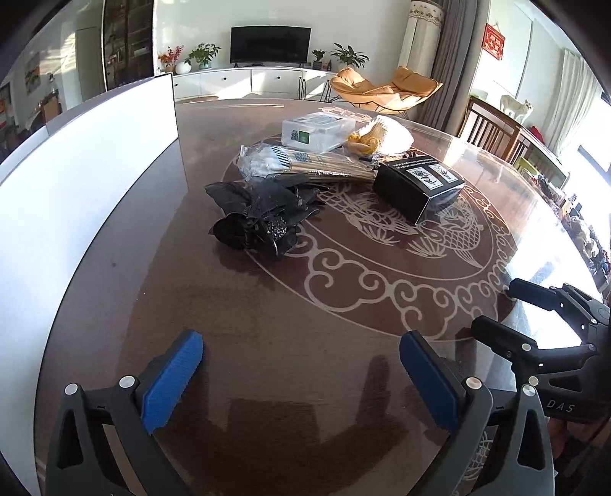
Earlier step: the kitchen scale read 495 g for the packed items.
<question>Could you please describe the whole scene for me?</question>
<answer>A glossy brown table with a decorative pattern holds a small group of items, including a black crumpled item, a clear plastic package, a black box and a pale plastic container. Gripper fingers with blue pads reach in from the lower edge, and another black gripper is visible at the right. In the background there is a television on a white cabinet with potted plants, along with a tan chair and curtains.</answer>
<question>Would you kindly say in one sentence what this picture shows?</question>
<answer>It shows a gripper's view of a shiny brown table with several household items on it, in a bright living space.</answer>
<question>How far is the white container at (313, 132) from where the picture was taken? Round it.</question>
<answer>The camera is 9 inches from the white container at (313, 132).</answer>
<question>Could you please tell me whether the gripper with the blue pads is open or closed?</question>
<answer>It is open.</answer>
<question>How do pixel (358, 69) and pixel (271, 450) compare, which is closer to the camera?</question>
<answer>Pixel (271, 450), I think.</answer>
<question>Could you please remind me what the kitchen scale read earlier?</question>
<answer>495 g</answer>
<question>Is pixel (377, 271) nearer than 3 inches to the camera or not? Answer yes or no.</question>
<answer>no</answer>
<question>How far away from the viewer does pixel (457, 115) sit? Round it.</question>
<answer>About 62 inches from the camera.</answer>
